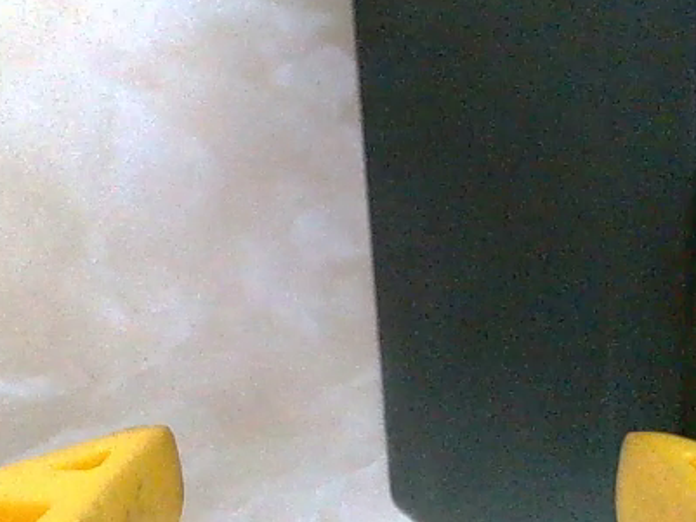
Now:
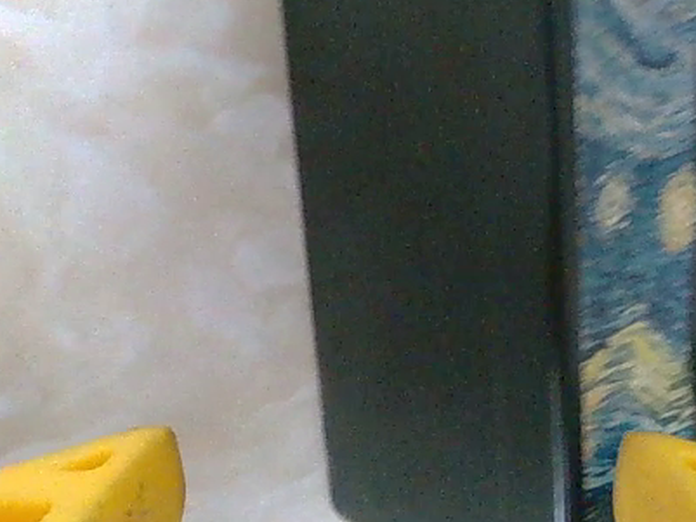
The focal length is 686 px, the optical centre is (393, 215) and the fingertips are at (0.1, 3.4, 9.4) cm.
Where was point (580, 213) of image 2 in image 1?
out of view
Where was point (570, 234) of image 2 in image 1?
out of view
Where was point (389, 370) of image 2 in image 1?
[468, 354]
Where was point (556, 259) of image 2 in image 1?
[695, 228]
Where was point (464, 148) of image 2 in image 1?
[578, 99]
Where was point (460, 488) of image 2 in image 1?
[541, 481]
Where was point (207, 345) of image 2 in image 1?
[264, 323]
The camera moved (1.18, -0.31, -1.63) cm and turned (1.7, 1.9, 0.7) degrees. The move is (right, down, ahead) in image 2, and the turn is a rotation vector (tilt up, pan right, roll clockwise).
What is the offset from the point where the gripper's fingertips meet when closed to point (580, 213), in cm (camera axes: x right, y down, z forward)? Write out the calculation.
Same point in image 1: out of view, so can't triangulate
Depth by eye: about 10.7 cm
Right of the camera = (x - centre x) * depth / focal length = (580 - 393) * 10.7 / 686 = 2.9 cm
Down from the camera = (y - centre y) * depth / focal length = (213 - 215) * 10.7 / 686 = 0.0 cm
Offset = (right, down, depth) - fingertips = (2.9, 0.0, 10.7) - (0.1, 3.4, 9.4) = (2.8, -3.4, 1.3) cm
If I closed now, would that point be between the fingertips? no
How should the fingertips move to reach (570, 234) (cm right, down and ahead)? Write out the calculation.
Same point in image 1: out of view, so can't triangulate
Depth by eye: about 10.6 cm
Right of the camera = (x - centre x) * depth / focal length = (570 - 393) * 10.6 / 686 = 2.7 cm
Down from the camera = (y - centre y) * depth / focal length = (234 - 215) * 10.6 / 686 = 0.3 cm
Offset = (right, down, depth) - fingertips = (2.7, 0.3, 10.6) - (0.1, 3.4, 9.4) = (2.6, -3.1, 1.2) cm
If I closed now, would that point be between the fingertips? no
